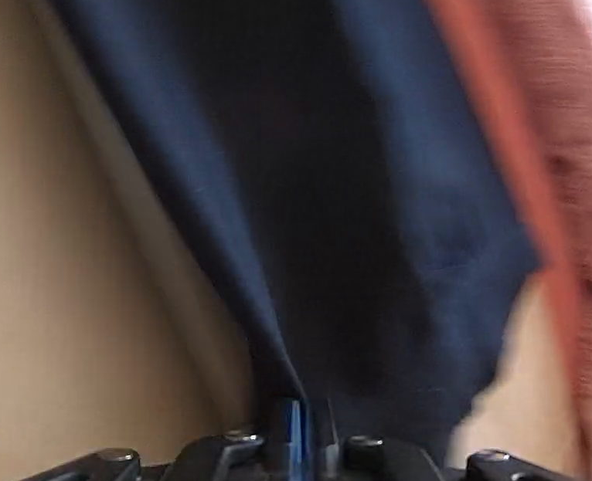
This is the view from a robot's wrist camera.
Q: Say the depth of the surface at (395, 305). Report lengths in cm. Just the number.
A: 23.0
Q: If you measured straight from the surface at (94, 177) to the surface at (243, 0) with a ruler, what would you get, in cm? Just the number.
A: 10.0
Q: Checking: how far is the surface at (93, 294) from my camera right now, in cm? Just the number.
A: 18.2
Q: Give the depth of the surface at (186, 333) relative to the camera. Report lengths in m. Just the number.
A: 0.200
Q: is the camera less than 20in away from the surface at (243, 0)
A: Yes
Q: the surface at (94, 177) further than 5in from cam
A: Yes
